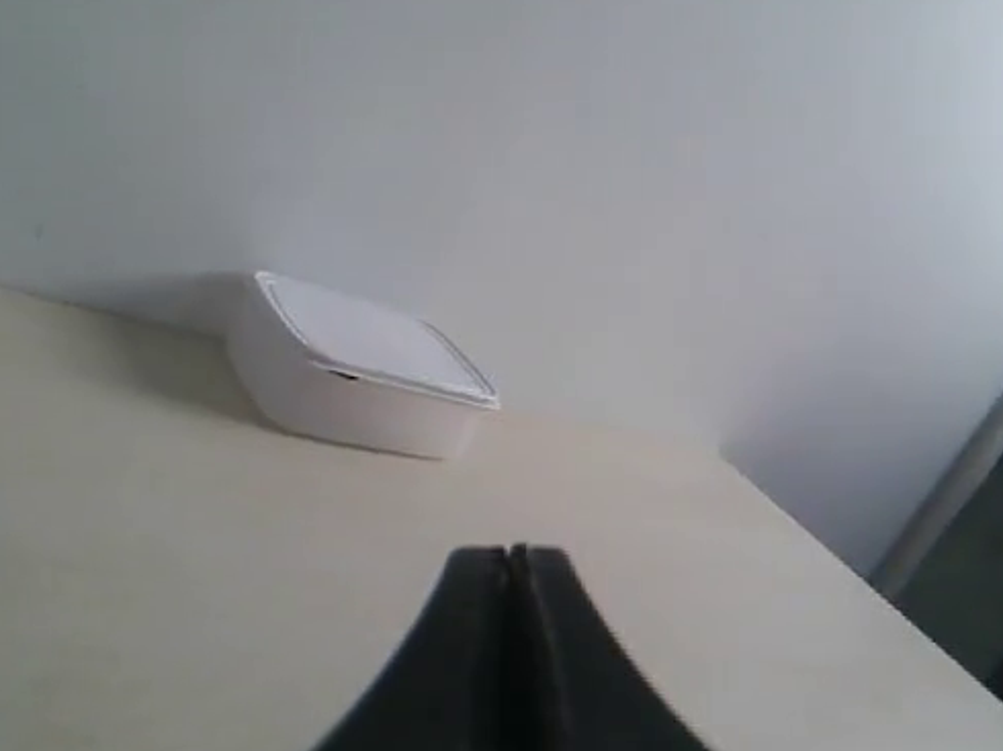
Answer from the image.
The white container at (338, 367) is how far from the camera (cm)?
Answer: ~67 centimeters
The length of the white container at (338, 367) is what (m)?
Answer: ~0.19 meters
